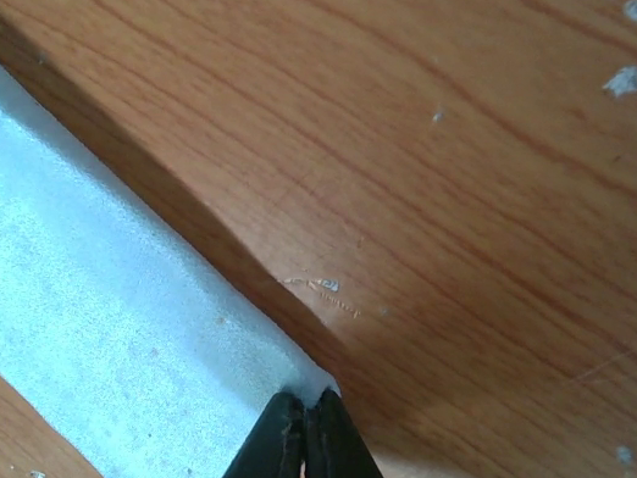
Check if the surface at (485, 156) is closer to camera than the surface at (226, 435). Format: JSON

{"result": true}

Between the surface at (337, 404) and the surface at (118, 399), how far is it? (in m) Roughly is fine. Format: JSON

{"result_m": 0.06}

What depth would a depth sensor at the camera report for the surface at (337, 404)? (in m) Roughly is fine. Format: JSON

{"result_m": 0.09}

